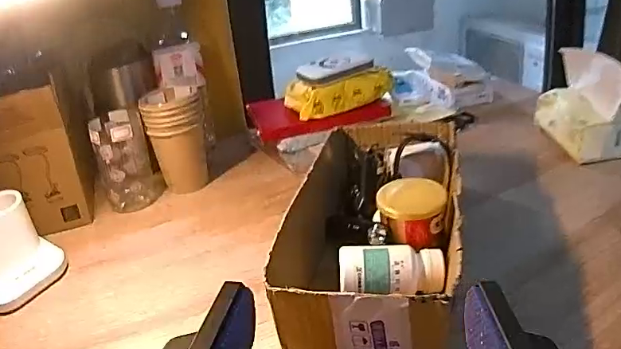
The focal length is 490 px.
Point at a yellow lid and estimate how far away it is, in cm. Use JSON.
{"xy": [404, 199], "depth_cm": 38.3}
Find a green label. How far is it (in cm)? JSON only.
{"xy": [372, 257], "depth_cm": 34.6}
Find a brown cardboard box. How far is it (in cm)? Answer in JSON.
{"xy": [28, 135], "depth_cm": 42.5}
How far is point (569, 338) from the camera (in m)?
0.31
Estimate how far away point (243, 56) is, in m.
0.75
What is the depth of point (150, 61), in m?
0.56
